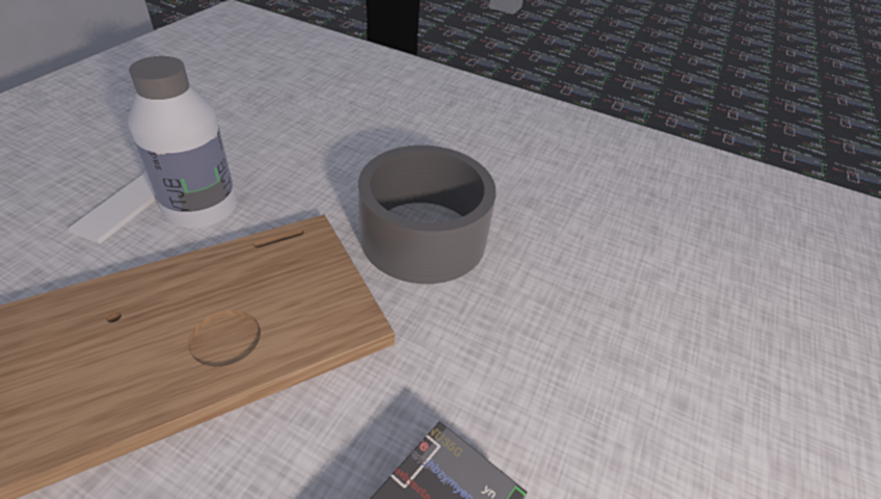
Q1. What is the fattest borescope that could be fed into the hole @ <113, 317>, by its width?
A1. 0.3 in

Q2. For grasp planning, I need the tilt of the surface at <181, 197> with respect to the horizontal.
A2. 90°

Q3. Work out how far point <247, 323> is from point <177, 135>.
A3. 4.8 in

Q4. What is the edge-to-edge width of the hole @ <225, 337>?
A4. 1.5 in

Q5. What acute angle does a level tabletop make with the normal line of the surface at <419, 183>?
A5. 0°

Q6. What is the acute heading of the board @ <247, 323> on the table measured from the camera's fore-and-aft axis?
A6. 56°

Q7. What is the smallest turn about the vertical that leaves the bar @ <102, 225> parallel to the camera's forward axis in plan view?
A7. 17°

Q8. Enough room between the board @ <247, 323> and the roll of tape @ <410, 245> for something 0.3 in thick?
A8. yep

